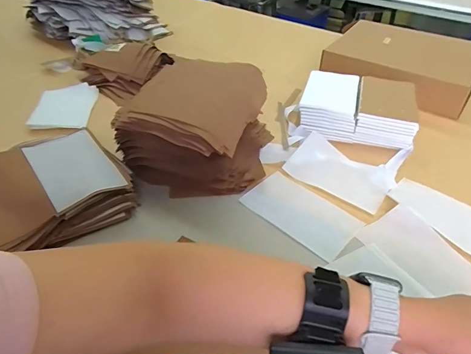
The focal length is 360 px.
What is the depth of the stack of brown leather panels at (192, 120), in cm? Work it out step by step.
Edges: (114, 137), (272, 137)
Real span ≈ 30.0 cm
Span in pixels = 272 - 114 = 158 px
Depth = focal length · real span / span in pixels = 360 · 30.0 / 158 = 68.4 cm
